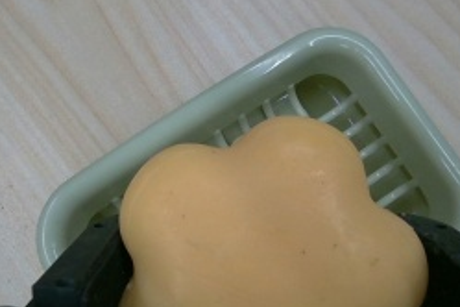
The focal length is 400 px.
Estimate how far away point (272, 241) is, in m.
0.073
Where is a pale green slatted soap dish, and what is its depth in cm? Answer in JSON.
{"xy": [326, 78], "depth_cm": 13.8}
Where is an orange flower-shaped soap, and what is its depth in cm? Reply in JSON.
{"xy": [279, 280], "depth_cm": 7.2}
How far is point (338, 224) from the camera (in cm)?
7.3
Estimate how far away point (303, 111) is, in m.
0.141
